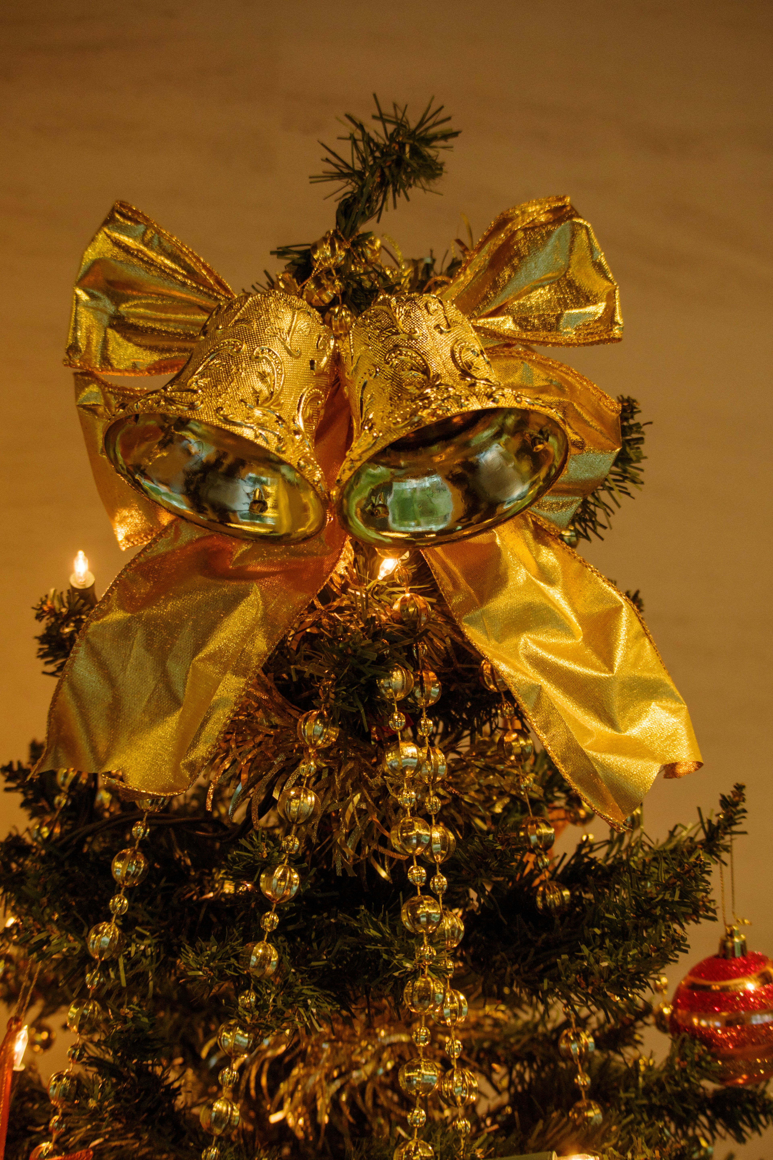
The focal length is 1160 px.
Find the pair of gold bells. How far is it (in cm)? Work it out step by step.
Location: (278, 422)
Endpoints: (111, 419), (563, 433)
Size in pixels = sqrt((563 - 111)^2 + (433 - 419)^2) = 452 px
True size ≈ 17.4 cm
Distance from the camera = focal length * true size / size in pixels = 1160 * 17.4 / 452 = 44.7 cm
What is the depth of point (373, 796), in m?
0.483
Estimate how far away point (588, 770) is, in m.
0.449
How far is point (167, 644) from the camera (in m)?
0.472
